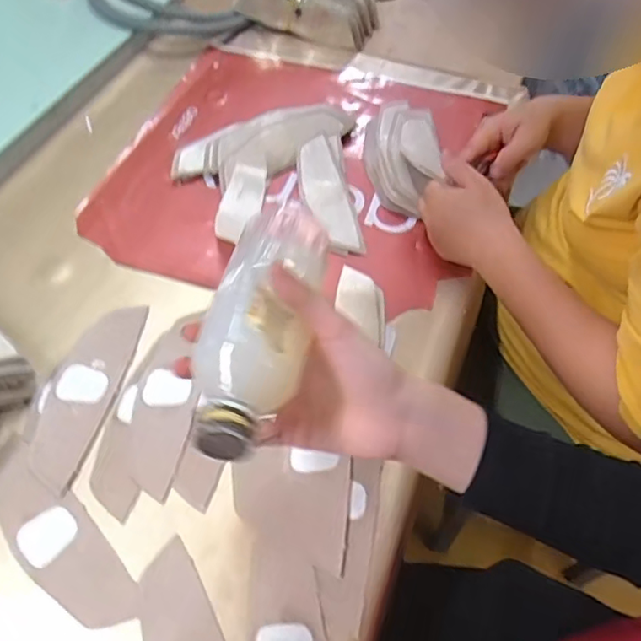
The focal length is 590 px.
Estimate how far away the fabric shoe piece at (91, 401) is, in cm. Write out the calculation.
Endpoints: (140, 306), (46, 486)
Real size ≈ 17.5 cm
Size in the image = √((140 - 46)² + (486 - 306)²) = 203 px
Depth = focal length · real size / size in the image = 590 · 17.5 / 203 = 50.9 cm
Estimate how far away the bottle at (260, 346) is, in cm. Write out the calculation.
Endpoints: (293, 200), (220, 460)
Real size ≈ 15.9 cm
Size in the image = √((293 - 220)² + (460 - 200)²) = 270 px
Depth = focal length · real size / size in the image = 590 · 15.9 / 270 = 34.7 cm
